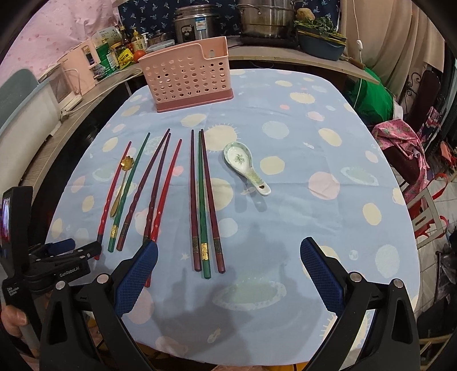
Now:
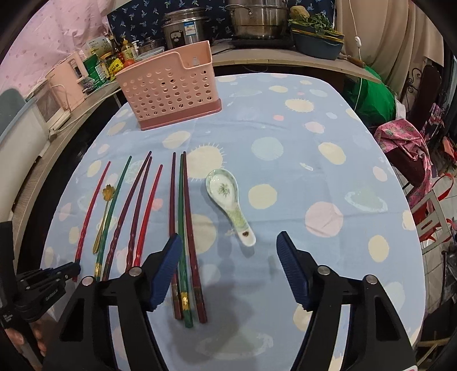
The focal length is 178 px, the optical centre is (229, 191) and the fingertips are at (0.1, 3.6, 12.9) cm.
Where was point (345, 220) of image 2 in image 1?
[342, 187]
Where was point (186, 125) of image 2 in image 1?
[201, 109]
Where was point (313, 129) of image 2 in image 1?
[314, 118]
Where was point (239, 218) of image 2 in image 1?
[255, 177]
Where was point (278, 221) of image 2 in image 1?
[286, 184]
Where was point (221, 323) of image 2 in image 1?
[238, 271]
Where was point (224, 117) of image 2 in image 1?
[236, 104]
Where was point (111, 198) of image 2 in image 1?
[130, 168]
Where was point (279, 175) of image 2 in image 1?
[286, 150]
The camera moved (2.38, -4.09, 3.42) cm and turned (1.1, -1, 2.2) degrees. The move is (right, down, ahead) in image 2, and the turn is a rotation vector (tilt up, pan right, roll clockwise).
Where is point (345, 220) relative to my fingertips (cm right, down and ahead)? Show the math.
Match in image 1: (342, 187)
Lens distortion: too large to triangulate
Estimated depth ≈ 17.6 cm
Right of the camera ≈ 13.8 cm
Down from the camera ≈ 3.4 cm
Offset = (right, down, depth) - fingertips = (13.8, 3.4, 17.6) - (0.1, 3.6, 12.9) = (13.7, -0.2, 4.7) cm
Between the fingers? no
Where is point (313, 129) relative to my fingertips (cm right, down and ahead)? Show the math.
Match in image 1: (314, 118)
Lens distortion: too large to triangulate
Estimated depth ≈ 26.7 cm
Right of the camera ≈ 14.4 cm
Down from the camera ≈ -10.7 cm
Offset = (right, down, depth) - fingertips = (14.4, -10.7, 26.7) - (0.1, 3.6, 12.9) = (14.3, -14.3, 13.8) cm
Between the fingers? no
